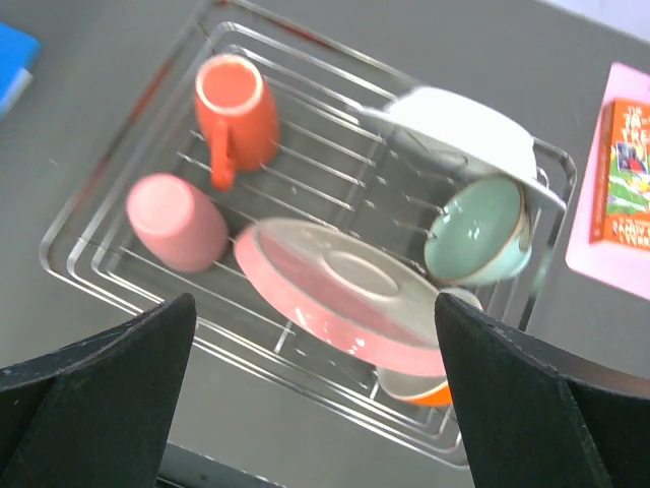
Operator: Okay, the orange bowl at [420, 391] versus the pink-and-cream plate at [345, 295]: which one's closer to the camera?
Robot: The pink-and-cream plate is nearer the lens.
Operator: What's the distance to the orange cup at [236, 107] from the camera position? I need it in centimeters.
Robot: I'd say 34.4 cm.
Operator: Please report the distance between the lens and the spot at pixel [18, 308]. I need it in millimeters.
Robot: Maybe 414 mm.
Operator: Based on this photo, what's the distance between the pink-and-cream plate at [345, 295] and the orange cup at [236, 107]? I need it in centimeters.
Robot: roughly 19.2 cm
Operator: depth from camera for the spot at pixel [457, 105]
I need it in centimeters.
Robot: The camera is 30.4 cm from the spot at pixel [457, 105].
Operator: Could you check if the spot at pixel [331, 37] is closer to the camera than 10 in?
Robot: no
